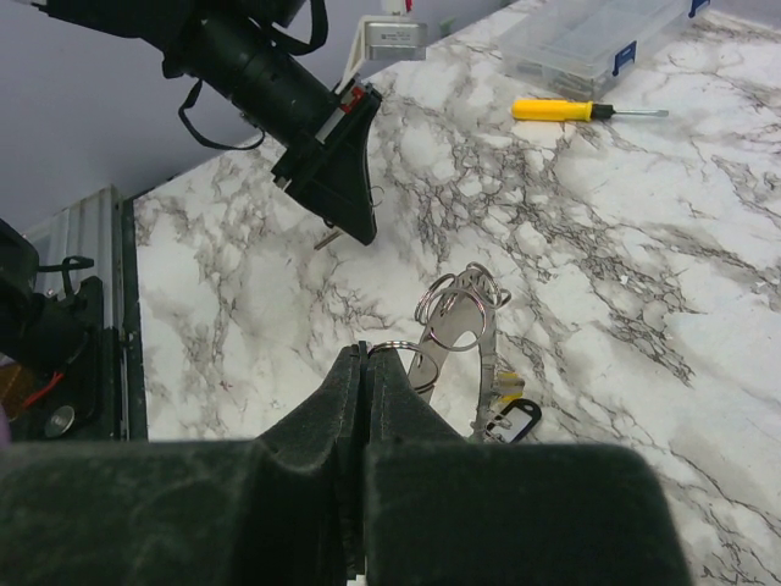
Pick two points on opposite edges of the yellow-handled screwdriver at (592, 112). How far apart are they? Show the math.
Physical span: about 14.4 cm
Edge pixels: (513, 108), (665, 116)
Span in pixels = sqrt((665 - 513)^2 + (116 - 108)^2) = 152 px
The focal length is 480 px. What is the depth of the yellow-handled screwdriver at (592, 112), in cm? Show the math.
Depth = focal length * physical span / span in pixels = 480 * 14.4 / 152 = 45.5 cm
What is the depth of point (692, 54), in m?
0.492
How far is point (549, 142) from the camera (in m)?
0.474
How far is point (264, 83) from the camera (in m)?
0.329
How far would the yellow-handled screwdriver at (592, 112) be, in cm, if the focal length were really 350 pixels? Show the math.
Depth = focal length * physical span / span in pixels = 350 * 14.4 / 152 = 33.2 cm
